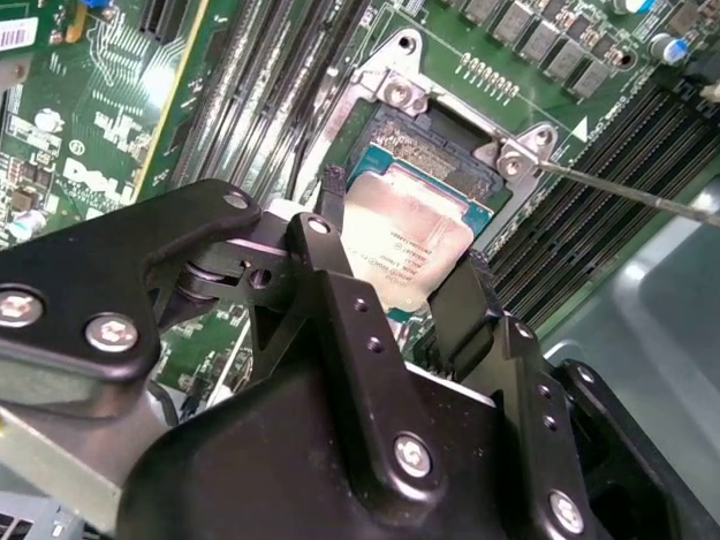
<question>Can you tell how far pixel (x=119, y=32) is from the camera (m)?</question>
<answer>0.141 meters</answer>
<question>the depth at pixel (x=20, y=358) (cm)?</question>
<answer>5.3 centimeters</answer>
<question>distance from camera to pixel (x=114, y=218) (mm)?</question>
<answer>80 millimeters</answer>
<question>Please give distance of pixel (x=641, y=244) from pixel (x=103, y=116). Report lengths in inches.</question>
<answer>8.0 inches</answer>
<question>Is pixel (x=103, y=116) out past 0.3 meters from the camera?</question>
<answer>No</answer>
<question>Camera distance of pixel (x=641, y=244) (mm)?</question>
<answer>177 millimeters</answer>
